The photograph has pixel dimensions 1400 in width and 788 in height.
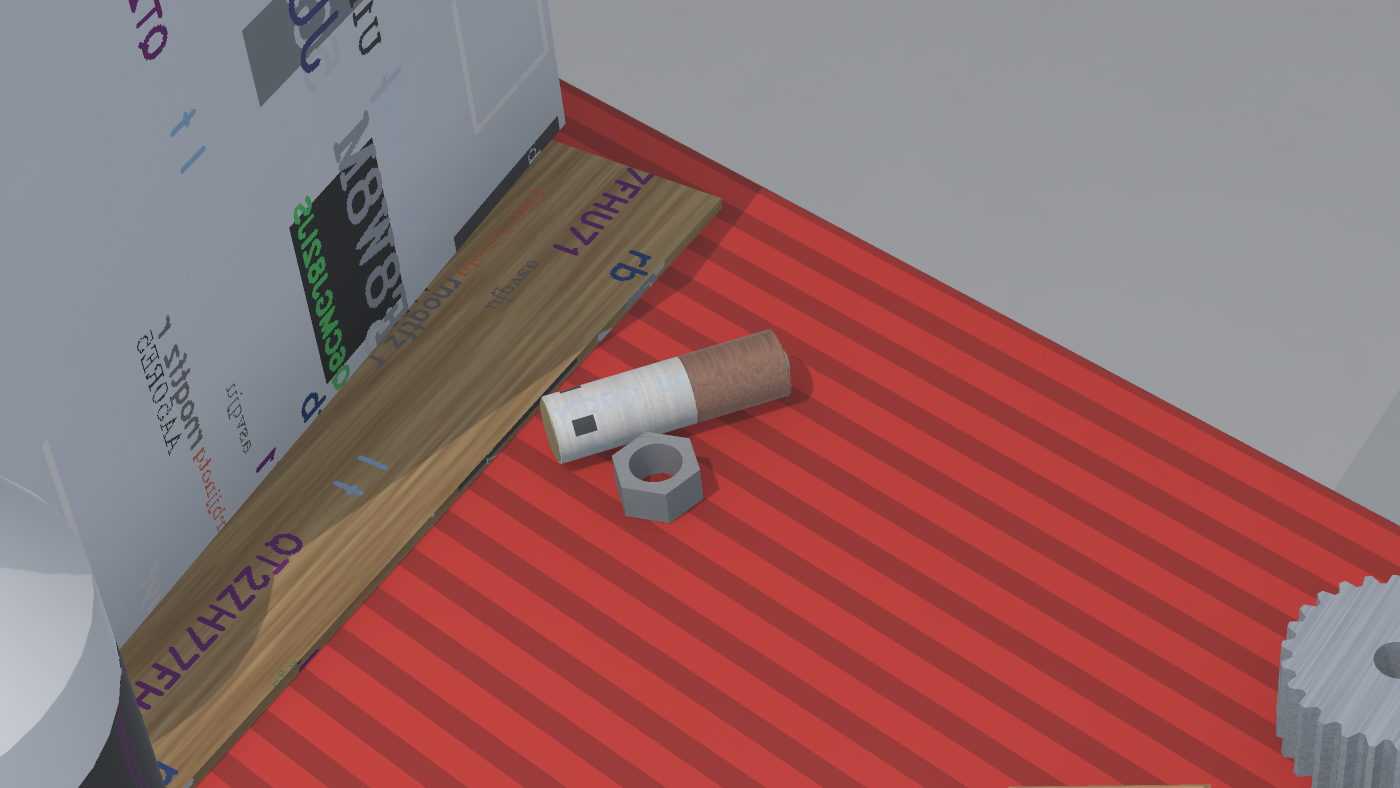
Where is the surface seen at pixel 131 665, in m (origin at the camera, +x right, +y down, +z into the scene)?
(-0.110, 0.052, 0.564)

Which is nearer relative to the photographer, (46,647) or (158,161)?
(46,647)

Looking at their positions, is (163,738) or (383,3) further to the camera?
(383,3)

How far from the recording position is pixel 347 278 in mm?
604

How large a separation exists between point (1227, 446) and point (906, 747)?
99mm

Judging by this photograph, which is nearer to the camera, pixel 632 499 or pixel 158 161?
pixel 158 161

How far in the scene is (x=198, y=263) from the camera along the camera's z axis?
55.4 centimetres

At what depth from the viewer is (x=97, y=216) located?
20.51 inches

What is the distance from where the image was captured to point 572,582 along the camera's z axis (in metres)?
0.573

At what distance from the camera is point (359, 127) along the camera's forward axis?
0.592 meters

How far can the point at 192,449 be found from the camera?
1.868 feet

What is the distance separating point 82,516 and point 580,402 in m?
0.104

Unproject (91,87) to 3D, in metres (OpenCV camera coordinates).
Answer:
(-0.106, -0.053, 0.509)

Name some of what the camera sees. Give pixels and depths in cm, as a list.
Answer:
- nut (656, 461): 59.1 cm

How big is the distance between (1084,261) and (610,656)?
123.5cm

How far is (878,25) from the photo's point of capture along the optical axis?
1.947 meters

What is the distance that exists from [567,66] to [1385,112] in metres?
0.531

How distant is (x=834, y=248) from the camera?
25.12 inches
